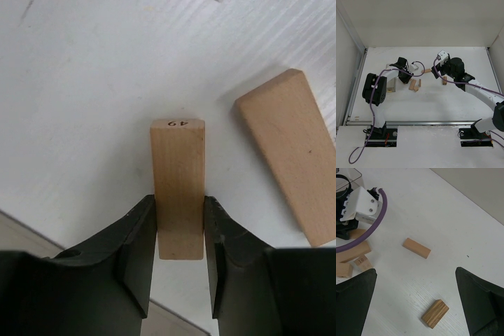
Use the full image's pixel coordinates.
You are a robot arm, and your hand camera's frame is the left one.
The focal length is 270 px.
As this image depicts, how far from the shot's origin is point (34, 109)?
141 millimetres

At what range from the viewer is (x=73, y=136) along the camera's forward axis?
14.4 cm

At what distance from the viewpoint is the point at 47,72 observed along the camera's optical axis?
0.435 ft

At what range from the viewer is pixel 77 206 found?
16.2 cm

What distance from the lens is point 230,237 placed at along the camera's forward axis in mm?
86

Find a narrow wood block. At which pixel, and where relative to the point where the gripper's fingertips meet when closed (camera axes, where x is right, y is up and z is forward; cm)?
(178, 161), offset (-0.2, 2.1, -2.4)

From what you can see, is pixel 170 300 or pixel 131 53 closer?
pixel 131 53

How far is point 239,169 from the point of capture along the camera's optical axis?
141 mm

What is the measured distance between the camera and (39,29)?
126 millimetres

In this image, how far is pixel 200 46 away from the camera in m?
0.120

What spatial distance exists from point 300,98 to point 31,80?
0.405 ft

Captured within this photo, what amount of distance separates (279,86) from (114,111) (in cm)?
7.7

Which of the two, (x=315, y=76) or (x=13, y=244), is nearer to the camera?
(x=315, y=76)

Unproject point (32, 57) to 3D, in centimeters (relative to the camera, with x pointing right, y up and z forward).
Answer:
(-6.2, 5.1, 13.1)

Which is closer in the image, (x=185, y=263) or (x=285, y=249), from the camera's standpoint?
(x=285, y=249)

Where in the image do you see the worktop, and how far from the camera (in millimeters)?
(70,84), 134 millimeters

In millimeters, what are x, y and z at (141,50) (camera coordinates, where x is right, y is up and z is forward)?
(-12, 52, 124)

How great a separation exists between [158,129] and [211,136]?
0.030 m

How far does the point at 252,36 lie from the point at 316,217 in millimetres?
92

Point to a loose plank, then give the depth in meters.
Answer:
(299, 177), 0.124 meters
